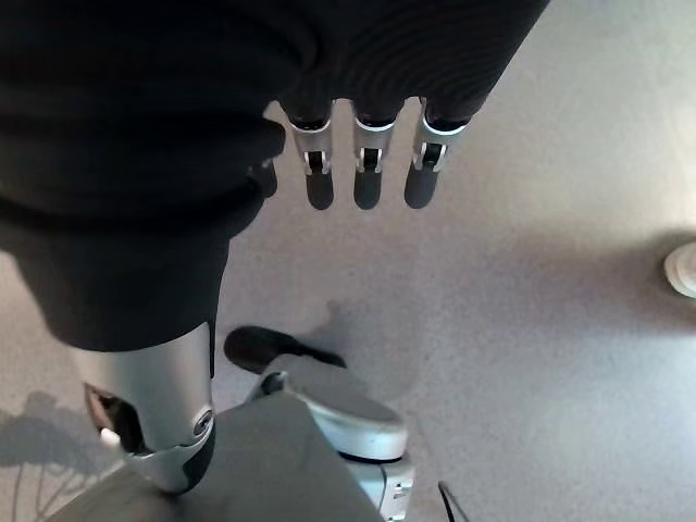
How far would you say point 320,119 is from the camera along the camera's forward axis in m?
0.139

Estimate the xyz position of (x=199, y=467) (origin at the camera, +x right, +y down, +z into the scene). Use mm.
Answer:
(-38, 55, 100)

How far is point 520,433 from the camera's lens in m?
0.571

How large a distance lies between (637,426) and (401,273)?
0.475 meters

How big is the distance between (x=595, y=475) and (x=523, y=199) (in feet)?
1.587

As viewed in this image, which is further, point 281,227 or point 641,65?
point 641,65

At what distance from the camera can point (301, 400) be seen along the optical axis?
249mm

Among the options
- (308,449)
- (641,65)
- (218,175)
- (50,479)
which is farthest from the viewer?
(641,65)

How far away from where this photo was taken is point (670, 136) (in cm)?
68.2

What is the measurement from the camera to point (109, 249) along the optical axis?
6.0 centimetres

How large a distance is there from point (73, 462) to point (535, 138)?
94.9 cm

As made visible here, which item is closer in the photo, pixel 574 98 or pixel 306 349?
pixel 306 349

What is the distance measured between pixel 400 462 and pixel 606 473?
21.50 inches

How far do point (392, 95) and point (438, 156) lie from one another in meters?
0.073

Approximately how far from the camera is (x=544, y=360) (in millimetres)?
592

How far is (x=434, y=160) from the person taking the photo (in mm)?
153

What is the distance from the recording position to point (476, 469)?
1.835ft

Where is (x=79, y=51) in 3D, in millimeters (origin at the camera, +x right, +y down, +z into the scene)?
(-32, -29, 43)

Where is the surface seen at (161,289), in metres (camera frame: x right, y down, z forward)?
(-0.033, 0.002, 0.068)

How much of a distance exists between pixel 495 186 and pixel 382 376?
407 millimetres

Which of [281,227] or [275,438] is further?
[281,227]

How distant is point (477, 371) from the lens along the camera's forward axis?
584 millimetres

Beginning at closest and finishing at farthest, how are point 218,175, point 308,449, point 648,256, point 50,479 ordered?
point 218,175, point 308,449, point 50,479, point 648,256
